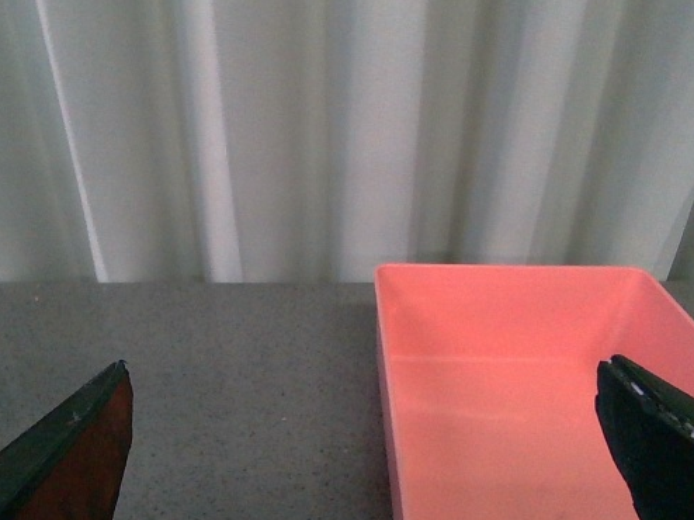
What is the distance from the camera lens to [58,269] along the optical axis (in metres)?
0.712

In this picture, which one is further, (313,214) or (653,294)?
(313,214)

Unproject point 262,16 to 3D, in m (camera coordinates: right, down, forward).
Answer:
(-0.082, -0.235, 0.530)

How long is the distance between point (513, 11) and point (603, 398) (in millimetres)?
514

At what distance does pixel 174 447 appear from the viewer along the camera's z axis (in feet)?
1.488

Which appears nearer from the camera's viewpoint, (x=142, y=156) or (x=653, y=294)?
(x=653, y=294)

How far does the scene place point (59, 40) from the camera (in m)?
0.503

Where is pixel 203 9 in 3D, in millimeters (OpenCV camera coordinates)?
(-135, -236, 511)

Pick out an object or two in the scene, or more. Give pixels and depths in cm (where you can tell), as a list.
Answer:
- bin (533,412)
- desktop (236,384): 52.2 cm

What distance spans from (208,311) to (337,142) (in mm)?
236

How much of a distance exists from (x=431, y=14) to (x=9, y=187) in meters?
0.509

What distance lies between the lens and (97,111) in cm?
55.7

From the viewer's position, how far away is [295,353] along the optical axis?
1.851ft

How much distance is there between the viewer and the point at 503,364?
0.558m

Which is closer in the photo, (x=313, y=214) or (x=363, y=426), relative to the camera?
(x=363, y=426)

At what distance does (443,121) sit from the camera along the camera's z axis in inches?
24.00

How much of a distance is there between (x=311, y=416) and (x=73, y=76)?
397 mm

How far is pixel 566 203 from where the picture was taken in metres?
0.673
